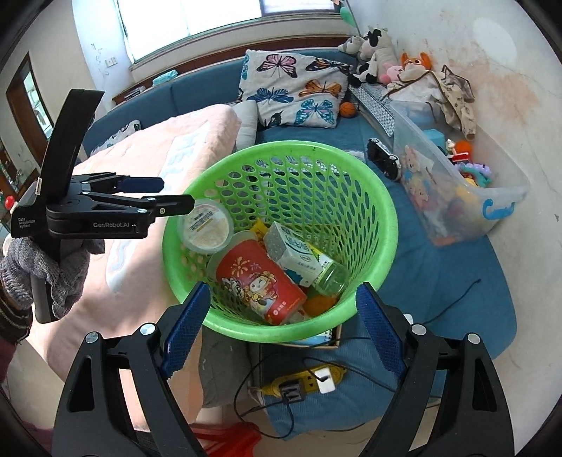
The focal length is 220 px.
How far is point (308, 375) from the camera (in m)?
0.35
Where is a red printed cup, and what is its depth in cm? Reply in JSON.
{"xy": [242, 267], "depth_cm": 24.9}
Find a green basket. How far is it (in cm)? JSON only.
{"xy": [313, 187], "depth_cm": 34.2}
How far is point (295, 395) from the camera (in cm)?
28.4
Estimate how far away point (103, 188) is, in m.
0.16
